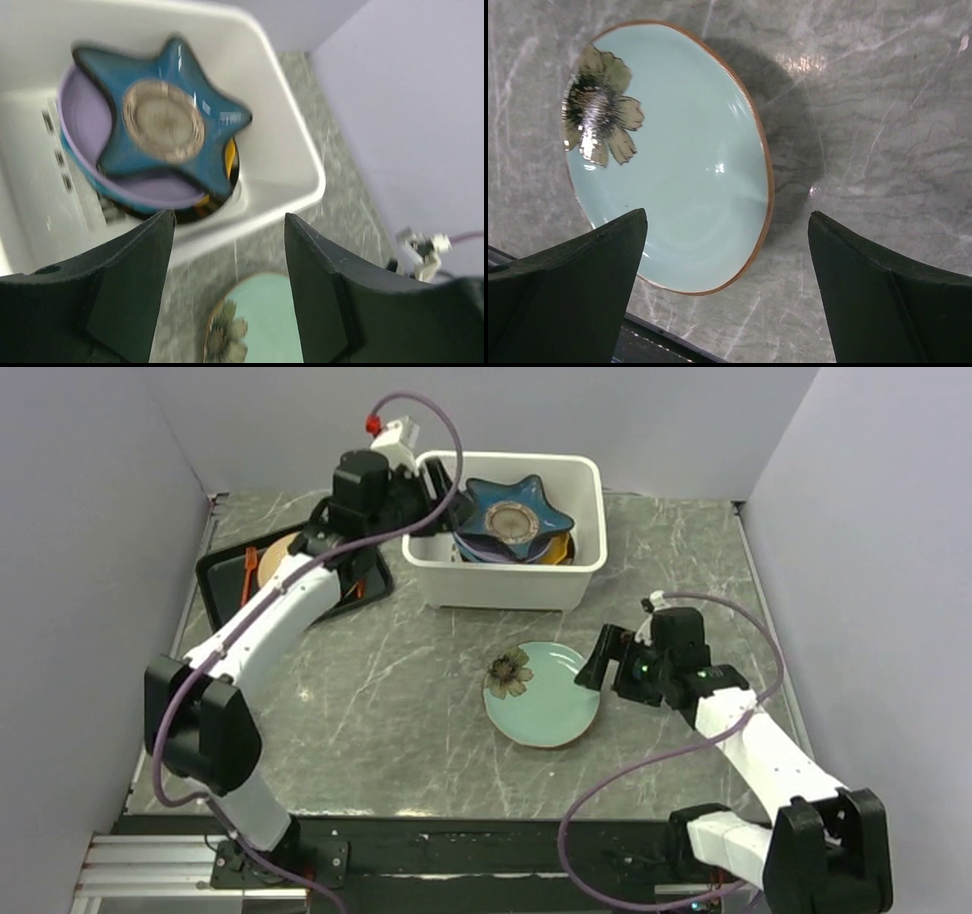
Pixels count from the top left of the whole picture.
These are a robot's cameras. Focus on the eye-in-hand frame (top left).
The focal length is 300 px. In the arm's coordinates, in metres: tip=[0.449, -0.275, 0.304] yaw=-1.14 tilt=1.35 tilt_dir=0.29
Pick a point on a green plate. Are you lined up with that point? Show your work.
Green plate: pixel (258, 319)
Going straight down, the gripper lands at: (120, 273)
Error right in the picture ≈ 0.196 m
Error up in the picture ≈ -0.049 m
Picture right, in the arm's axes = (cos(yaw), sin(yaw)) = (cos(-1.14), sin(-1.14)) = (0.418, -0.909)
Picture up, in the arm's axes = (-sin(yaw), cos(yaw)) = (0.909, 0.418)
Move = error right × picture right + error up × picture up = 0.196 × (0.418, -0.909) + (-0.049) × (0.909, 0.418) = (0.037, -0.199) m
Target = tip + move = (0.449, -0.275) + (0.037, -0.199) = (0.486, -0.474) m
Distance to move = √(0.037² + (-0.199)²) = 0.202 m
Lined up (within 0.02 m)? 0.202 ≥ 0.02, so no
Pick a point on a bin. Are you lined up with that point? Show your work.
Bin: pixel (281, 142)
Going straight down, the gripper lands at: (120, 273)
Error right in the picture ≈ 0.165 m
Error up in the picture ≈ 0.180 m
Picture right, in the arm's axes = (cos(yaw), sin(yaw)) = (cos(-1.14), sin(-1.14)) = (0.418, -0.909)
Picture up, in the arm's axes = (-sin(yaw), cos(yaw)) = (0.909, 0.418)
Move = error right × picture right + error up × picture up = 0.165 × (0.418, -0.909) + 0.180 × (0.909, 0.418) = (0.233, -0.075) m
Target = tip + move = (0.449, -0.275) + (0.233, -0.075) = (0.682, -0.350) m
Distance to move = √(0.233² + (-0.075)²) = 0.245 m
Lined up (within 0.02 m)? 0.245 ≥ 0.02, so no
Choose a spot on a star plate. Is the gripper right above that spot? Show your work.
Star plate: pixel (160, 122)
Going straight down, the gripper lands at: (120, 273)
Error right in the picture ≈ 0.000 m
Error up in the picture ≈ 0.162 m
Picture right, in the arm's axes = (cos(yaw), sin(yaw)) = (cos(-1.14), sin(-1.14)) = (0.418, -0.909)
Picture up, in the arm's axes = (-sin(yaw), cos(yaw)) = (0.909, 0.418)
Move = error right × picture right + error up × picture up = 0.000 × (0.418, -0.909) + 0.162 × (0.909, 0.418) = (0.147, 0.068) m
Target = tip + move = (0.449, -0.275) + (0.147, 0.068) = (0.596, -0.207) m
Distance to move = √(0.147² + 0.068²) = 0.162 m
Lined up (within 0.02 m)? 0.162 ≥ 0.02, so no
